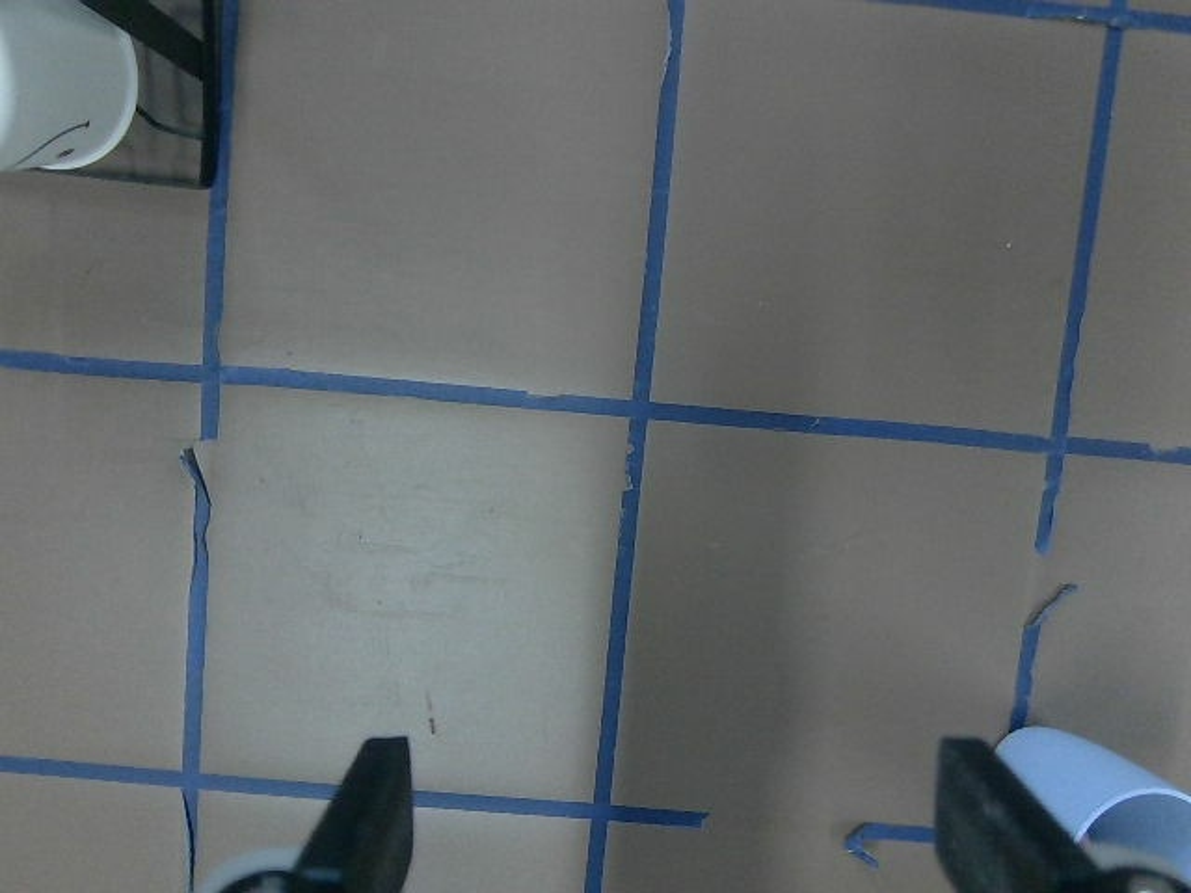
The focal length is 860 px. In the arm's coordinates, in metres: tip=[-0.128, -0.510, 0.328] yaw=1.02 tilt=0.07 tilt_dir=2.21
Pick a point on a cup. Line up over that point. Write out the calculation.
Cup: at (1136, 819)
Where the gripper would land: (611, 524)
Error right in the image ≈ 0.276 m
Error up in the image ≈ -0.158 m
Image right, in the arm's axes = (cos(yaw), sin(yaw)) = (cos(1.02), sin(1.02)) = (0.523, 0.852)
Image up, in the arm's axes = (-sin(yaw), cos(yaw)) = (-0.852, 0.523)
Move = error right · image right + error up · image up = 0.276 · (0.523, 0.852) + (-0.158) · (-0.852, 0.523) = (0.279, 0.153) m
New position = tip + move = (-0.128, -0.510) + (0.279, 0.153) = (0.151, -0.357) m
Distance to move = √(0.279² + 0.153²) = 0.318 m
Lined up to begin with (within 0.02 m)? 0.318 ≥ 0.02, so no
